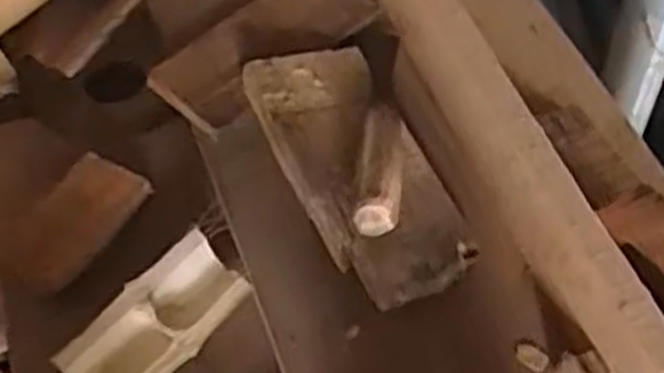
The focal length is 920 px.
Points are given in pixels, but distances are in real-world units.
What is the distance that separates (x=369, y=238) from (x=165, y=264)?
0.143 m

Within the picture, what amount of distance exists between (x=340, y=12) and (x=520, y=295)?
0.289 meters

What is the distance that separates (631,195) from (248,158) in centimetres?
30.3

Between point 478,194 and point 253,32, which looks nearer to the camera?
point 478,194

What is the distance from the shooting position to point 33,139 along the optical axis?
79.9cm

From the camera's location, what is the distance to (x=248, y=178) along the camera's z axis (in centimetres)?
68.0

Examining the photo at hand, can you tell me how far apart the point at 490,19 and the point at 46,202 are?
47.1cm

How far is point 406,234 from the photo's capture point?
621mm

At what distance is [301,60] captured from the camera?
28.01 inches

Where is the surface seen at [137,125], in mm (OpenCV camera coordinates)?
(-167, -52, 799)

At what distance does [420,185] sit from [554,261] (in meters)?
0.114

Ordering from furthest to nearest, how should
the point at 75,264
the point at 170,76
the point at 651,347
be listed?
the point at 170,76 > the point at 75,264 > the point at 651,347

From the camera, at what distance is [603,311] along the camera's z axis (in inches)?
20.99

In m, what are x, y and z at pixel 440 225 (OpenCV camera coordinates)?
(0.076, 0.027, 0.638)

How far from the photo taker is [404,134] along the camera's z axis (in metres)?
0.674

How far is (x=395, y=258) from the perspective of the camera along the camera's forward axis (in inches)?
24.02

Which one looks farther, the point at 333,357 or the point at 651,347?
the point at 333,357

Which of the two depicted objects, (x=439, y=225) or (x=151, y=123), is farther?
(x=151, y=123)

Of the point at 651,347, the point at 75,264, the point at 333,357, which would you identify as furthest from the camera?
the point at 75,264

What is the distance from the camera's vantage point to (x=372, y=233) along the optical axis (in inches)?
23.34

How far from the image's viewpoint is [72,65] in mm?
757

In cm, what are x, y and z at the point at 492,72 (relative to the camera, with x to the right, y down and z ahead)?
(11.3, -8.0, 64.3)

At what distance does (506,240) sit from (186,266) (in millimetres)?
226
